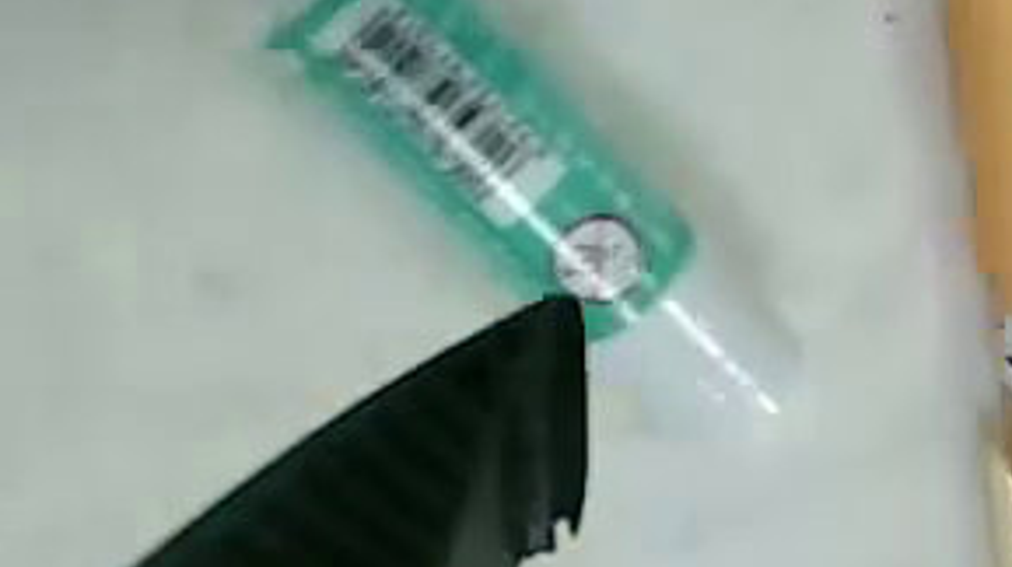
width of the white cap - 0.02 m
depth at the white cap - 0.19 m
